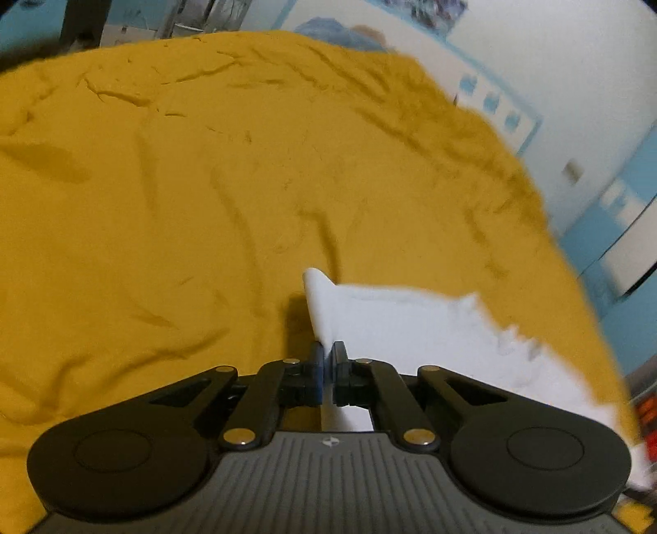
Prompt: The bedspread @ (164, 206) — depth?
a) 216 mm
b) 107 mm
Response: a

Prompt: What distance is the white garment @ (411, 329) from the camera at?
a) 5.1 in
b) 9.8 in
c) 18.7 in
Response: b

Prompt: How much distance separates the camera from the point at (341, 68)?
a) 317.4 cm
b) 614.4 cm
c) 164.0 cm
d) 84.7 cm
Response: d

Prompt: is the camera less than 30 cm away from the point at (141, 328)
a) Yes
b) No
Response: a

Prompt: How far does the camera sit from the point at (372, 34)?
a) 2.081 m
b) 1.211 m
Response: b

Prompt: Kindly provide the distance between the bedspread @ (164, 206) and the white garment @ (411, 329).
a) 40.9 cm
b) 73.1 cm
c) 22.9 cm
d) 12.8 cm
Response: c

